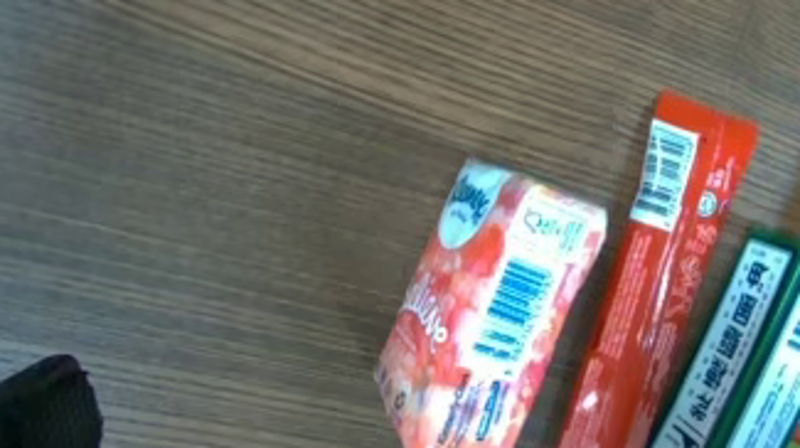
(1) How much more forward travel do the fingers need to be level with the red stick packet at pixel 700,139?
Solution: 6.1 inches
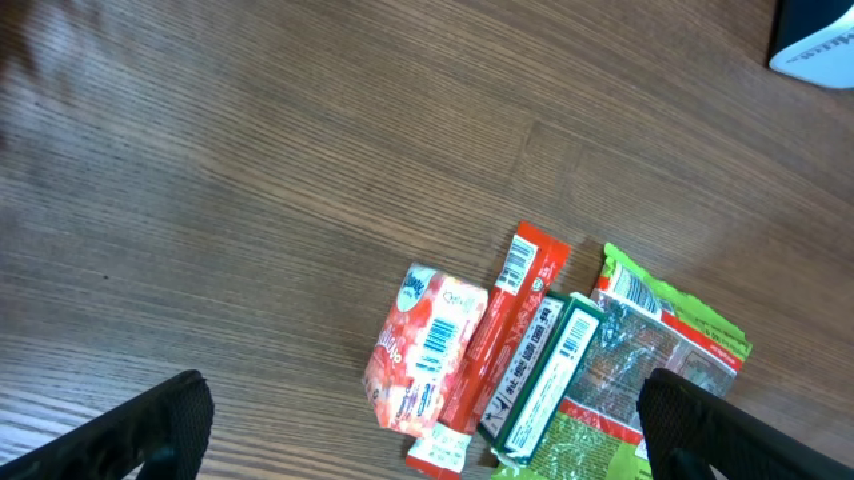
(2) How much more forward travel do the fingers need to be level with the red stick packet at pixel 538,254?
Solution: 6.0 inches
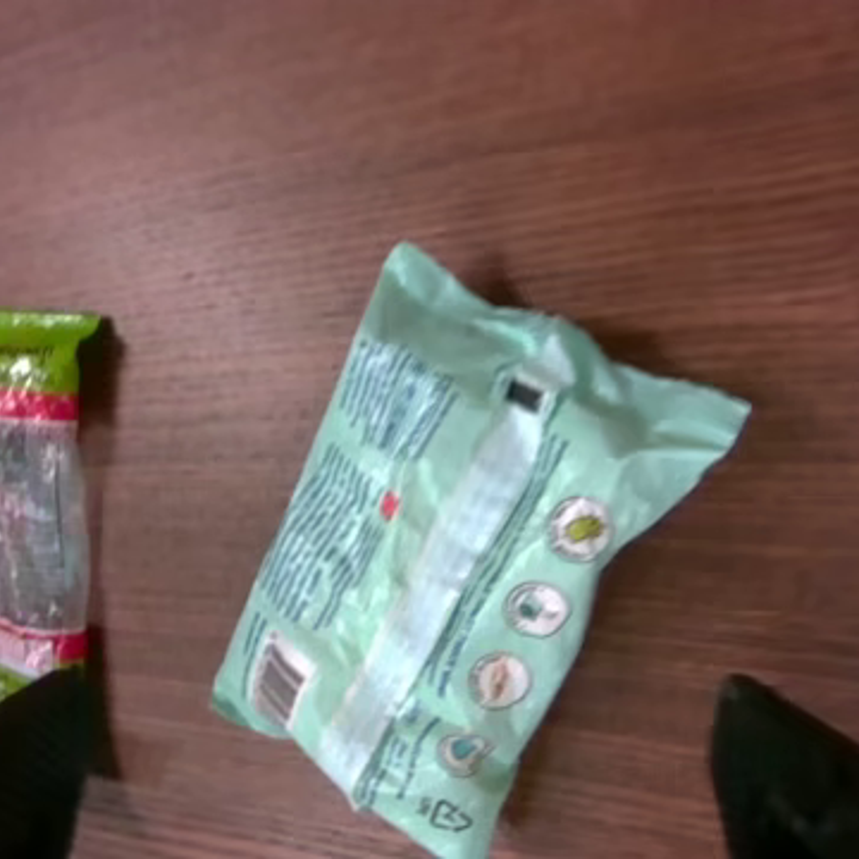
(3) How much more forward travel do the fingers need to be level with the crinkled mint-green packet at pixel 511,452?
Solution: 2.6 inches
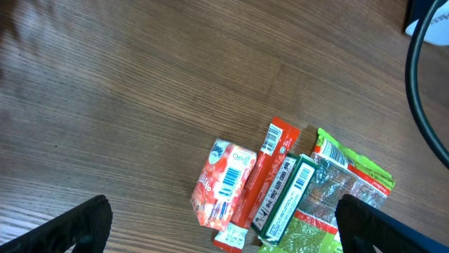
(4) How much more forward travel do the fingers need to be level with the red stick packet at pixel 283,133?
Solution: 6.0 inches
